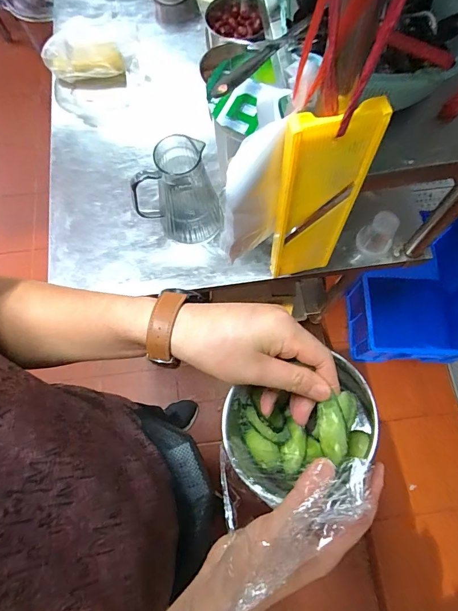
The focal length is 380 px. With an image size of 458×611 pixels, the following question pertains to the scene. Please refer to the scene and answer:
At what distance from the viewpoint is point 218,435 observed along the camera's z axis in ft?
4.614

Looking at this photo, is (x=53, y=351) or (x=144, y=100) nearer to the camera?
(x=53, y=351)

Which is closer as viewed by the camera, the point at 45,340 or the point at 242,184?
the point at 45,340

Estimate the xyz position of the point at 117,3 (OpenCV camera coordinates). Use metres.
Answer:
(-0.285, -0.774, 0.972)

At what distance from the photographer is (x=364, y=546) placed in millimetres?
1267

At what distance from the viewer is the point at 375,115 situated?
0.371 m

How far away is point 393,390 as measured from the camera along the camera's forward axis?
1360 mm

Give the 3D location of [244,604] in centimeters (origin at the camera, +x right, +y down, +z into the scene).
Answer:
(1.1, 21.4, 27.0)

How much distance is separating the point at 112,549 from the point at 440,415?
4.209 ft

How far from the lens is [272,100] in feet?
1.504

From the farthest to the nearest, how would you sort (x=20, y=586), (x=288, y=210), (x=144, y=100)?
(x=144, y=100)
(x=288, y=210)
(x=20, y=586)

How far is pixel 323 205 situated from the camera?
0.499m

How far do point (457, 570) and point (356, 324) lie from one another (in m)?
0.826

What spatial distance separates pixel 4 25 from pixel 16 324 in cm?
234.9

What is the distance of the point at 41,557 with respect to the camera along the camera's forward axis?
254 mm

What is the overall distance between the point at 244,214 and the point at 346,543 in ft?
1.164

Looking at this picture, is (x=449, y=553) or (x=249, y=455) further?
(x=449, y=553)

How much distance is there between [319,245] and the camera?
1.999 ft

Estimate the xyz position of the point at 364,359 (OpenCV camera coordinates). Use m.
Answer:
(0.484, 0.193, 1.350)

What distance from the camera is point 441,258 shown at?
55.11 inches

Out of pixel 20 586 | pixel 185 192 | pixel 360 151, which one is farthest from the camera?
pixel 185 192

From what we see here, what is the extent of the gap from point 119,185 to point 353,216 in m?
0.544

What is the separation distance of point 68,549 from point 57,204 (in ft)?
2.378
